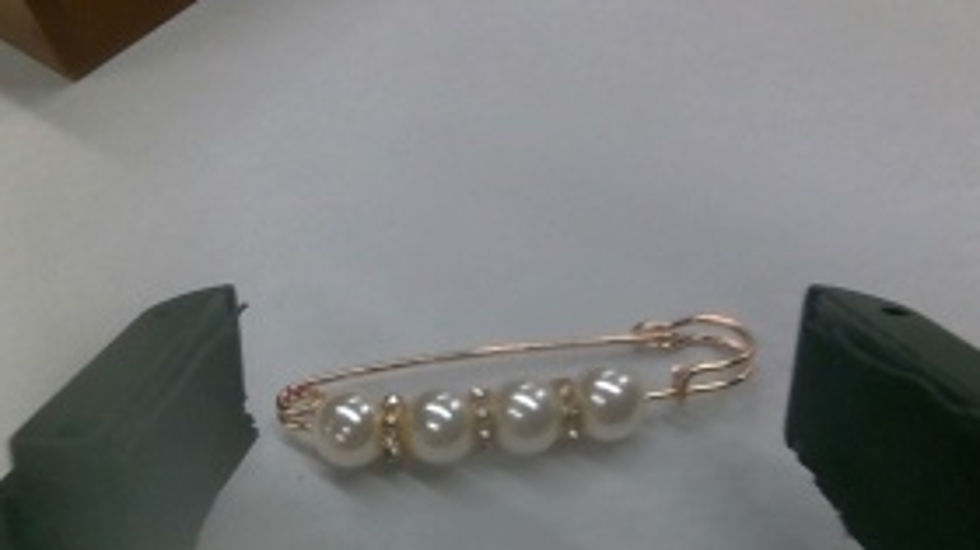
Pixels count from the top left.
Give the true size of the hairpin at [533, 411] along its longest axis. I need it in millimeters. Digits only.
76
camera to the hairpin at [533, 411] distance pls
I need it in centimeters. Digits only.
11.8
